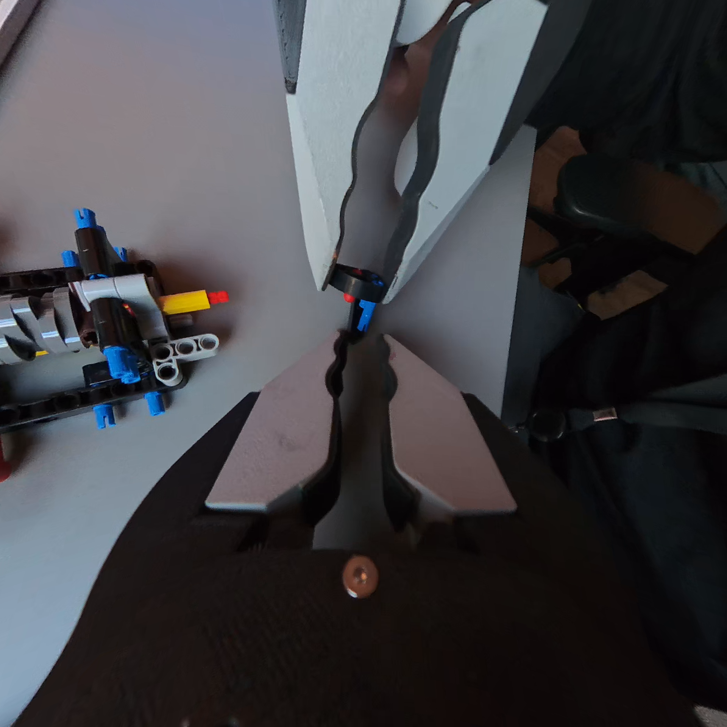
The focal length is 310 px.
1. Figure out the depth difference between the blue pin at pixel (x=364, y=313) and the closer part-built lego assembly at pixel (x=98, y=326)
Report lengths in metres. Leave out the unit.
0.048
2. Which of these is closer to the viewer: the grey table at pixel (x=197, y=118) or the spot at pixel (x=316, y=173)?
spot at pixel (x=316, y=173)
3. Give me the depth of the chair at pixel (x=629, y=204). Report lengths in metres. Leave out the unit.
0.295
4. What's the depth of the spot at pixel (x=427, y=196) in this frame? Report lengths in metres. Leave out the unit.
0.110
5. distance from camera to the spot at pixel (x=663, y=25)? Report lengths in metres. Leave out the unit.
0.192
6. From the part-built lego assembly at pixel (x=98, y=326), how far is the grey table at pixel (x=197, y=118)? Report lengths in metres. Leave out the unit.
0.136
